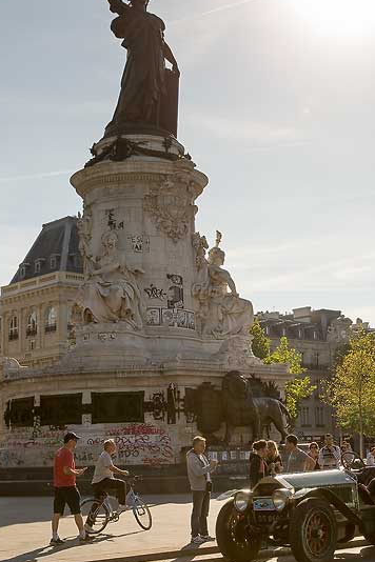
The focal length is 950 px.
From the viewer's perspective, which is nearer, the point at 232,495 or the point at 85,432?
the point at 232,495

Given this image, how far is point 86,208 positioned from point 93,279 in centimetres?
339

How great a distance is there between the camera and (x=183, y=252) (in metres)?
35.0

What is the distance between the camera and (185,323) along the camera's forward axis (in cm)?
3446

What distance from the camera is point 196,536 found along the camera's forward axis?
15594 millimetres

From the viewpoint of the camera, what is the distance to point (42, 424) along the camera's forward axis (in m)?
31.3

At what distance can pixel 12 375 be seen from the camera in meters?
32.8

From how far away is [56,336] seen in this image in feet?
259

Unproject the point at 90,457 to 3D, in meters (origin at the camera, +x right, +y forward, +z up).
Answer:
(-2.99, 29.23, -5.41)

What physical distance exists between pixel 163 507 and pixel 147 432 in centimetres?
782

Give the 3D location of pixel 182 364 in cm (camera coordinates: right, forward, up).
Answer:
(-15, 3028, -266)

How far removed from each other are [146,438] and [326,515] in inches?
681

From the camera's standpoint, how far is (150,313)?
33.5m

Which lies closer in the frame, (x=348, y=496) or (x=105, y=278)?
(x=348, y=496)

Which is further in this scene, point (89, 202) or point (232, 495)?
point (89, 202)

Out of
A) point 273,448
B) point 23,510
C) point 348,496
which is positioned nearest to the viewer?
point 348,496

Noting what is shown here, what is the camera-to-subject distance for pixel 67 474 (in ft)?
52.3

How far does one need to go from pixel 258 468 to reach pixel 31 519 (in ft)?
18.6

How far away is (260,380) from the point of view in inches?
1315

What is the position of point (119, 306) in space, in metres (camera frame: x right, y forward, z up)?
(-2.32, 32.69, -0.89)

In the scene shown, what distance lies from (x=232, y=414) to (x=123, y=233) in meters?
7.81

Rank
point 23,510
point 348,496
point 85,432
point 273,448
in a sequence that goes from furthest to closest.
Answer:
1. point 85,432
2. point 23,510
3. point 273,448
4. point 348,496

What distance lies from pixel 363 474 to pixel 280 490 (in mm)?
2469
